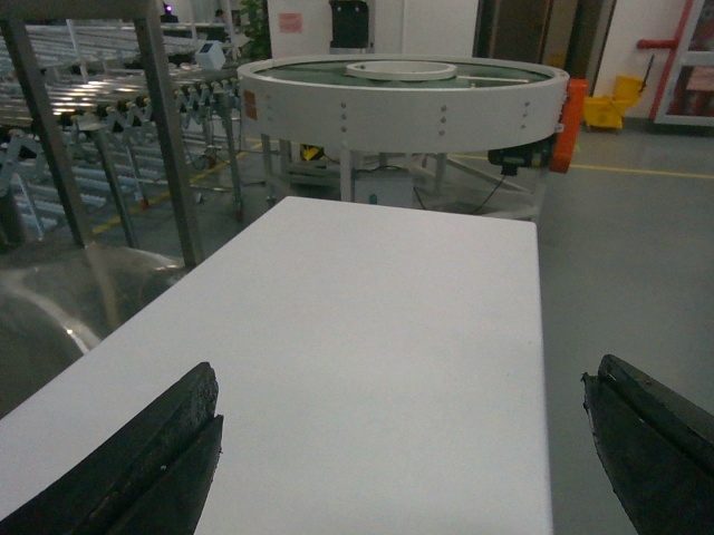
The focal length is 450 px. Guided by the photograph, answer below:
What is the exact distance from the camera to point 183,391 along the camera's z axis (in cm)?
8.7

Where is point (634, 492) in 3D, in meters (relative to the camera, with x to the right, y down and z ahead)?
(0.053, 0.043, 0.089)

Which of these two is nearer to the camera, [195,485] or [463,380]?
[195,485]

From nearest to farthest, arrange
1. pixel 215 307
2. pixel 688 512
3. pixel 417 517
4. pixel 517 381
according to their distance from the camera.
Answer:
1. pixel 688 512
2. pixel 417 517
3. pixel 517 381
4. pixel 215 307

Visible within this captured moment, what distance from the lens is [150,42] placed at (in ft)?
3.15

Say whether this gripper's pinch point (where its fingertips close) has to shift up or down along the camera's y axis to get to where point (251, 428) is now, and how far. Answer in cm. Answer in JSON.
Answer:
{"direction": "down", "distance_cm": 11.7}

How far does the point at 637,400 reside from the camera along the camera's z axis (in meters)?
0.09

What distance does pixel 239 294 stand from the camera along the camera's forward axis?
617 mm

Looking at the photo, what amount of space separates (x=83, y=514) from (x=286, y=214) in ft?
2.68

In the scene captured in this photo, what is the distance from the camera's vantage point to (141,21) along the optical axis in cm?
93.9

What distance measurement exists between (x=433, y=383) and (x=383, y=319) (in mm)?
131

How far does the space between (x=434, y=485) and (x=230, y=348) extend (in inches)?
10.81

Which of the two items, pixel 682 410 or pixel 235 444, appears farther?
pixel 235 444

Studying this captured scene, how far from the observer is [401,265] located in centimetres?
69.3

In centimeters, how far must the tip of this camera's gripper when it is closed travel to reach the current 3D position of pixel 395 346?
42.7

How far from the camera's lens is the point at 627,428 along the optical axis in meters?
0.09

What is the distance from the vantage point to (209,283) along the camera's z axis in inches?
25.33

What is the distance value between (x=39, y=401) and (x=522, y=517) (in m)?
0.45

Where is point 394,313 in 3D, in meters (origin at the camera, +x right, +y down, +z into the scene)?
(0.036, 0.047, 0.583)

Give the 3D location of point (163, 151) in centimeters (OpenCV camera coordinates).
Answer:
(-48.8, -30.5, 108.3)

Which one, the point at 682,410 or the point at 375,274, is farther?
the point at 375,274

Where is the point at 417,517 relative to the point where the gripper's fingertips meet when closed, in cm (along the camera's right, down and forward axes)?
(3.0, 15.9, 23.8)

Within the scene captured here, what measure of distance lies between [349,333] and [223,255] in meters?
0.29

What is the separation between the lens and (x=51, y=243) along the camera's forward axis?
1.36 meters

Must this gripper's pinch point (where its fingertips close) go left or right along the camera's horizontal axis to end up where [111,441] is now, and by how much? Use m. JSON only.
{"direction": "left", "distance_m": 0.052}

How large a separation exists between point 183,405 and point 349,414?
0.36 meters

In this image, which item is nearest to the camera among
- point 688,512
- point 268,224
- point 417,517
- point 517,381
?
point 688,512
